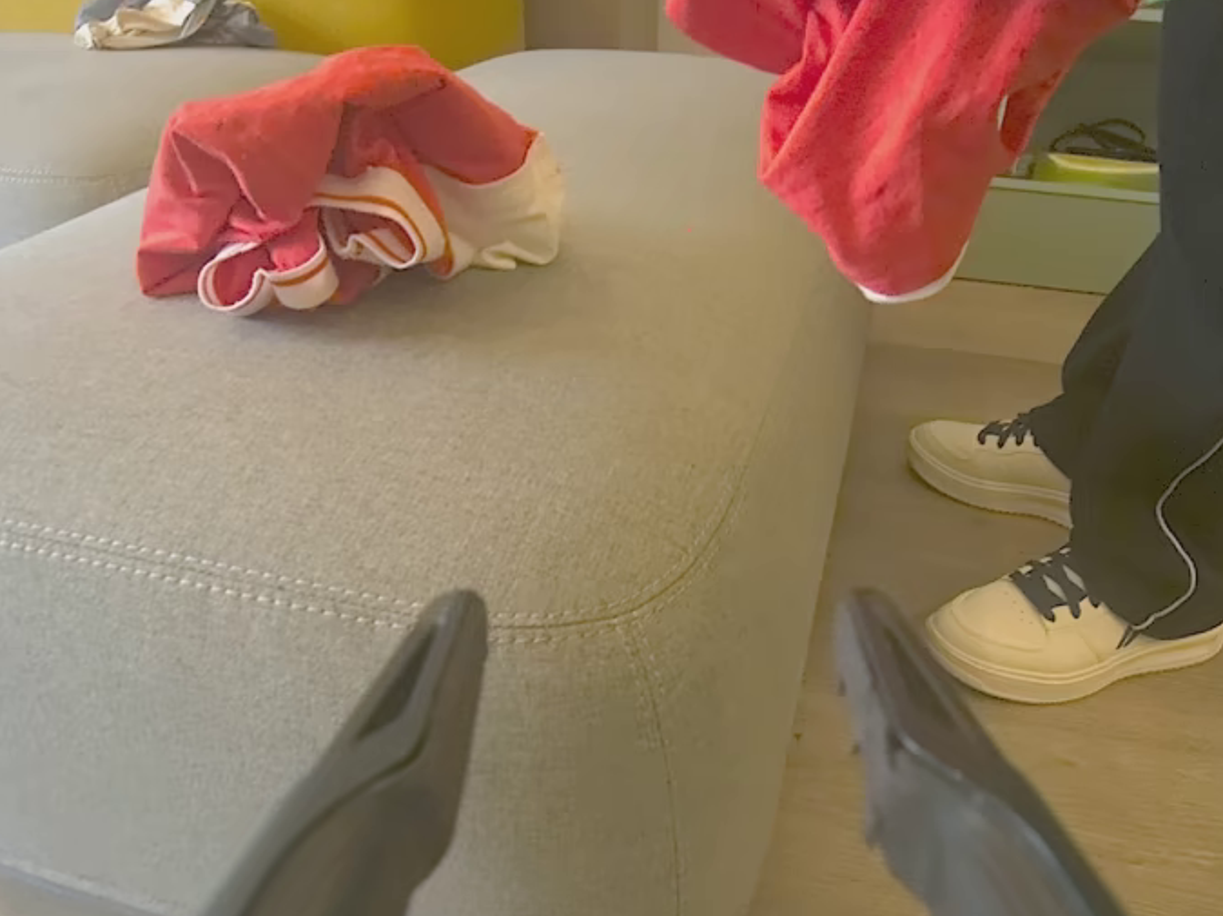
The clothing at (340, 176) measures 10.1 centimeters across.
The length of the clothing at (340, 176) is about 19.5 centimeters.
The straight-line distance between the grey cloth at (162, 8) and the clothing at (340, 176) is 87.2 centimeters.
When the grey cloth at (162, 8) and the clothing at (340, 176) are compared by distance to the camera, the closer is the clothing.
